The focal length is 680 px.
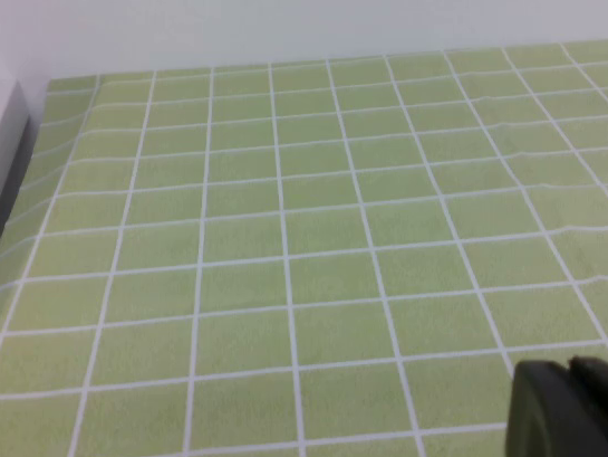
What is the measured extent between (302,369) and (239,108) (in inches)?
11.46

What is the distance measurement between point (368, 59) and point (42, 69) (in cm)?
30.4

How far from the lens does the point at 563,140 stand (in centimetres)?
50.0

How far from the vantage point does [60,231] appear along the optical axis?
1.482ft

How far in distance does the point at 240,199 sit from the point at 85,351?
153mm

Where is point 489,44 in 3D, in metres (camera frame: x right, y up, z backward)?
(0.172, 0.171, -0.637)

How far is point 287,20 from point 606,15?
289 millimetres

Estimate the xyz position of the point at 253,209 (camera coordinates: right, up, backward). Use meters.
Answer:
(-0.034, 0.013, -0.457)

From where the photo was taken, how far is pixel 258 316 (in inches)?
14.80

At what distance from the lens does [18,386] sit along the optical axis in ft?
1.141

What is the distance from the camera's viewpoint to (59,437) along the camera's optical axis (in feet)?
1.053

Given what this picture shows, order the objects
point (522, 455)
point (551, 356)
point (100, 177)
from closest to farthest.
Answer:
point (522, 455) → point (551, 356) → point (100, 177)

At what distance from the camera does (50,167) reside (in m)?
0.522

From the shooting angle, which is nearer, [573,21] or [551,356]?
[551,356]

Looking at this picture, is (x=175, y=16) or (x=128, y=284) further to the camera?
(x=175, y=16)

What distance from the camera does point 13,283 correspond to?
41.5 cm

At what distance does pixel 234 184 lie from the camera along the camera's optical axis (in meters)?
0.483

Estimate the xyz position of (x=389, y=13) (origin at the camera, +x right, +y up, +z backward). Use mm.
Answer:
(77, 193, -617)

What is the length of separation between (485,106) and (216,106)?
8.74 inches

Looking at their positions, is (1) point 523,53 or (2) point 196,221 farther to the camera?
(1) point 523,53

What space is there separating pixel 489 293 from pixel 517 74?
0.281 metres

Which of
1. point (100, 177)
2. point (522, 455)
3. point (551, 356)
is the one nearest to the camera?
point (522, 455)

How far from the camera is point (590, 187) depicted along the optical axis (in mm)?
452
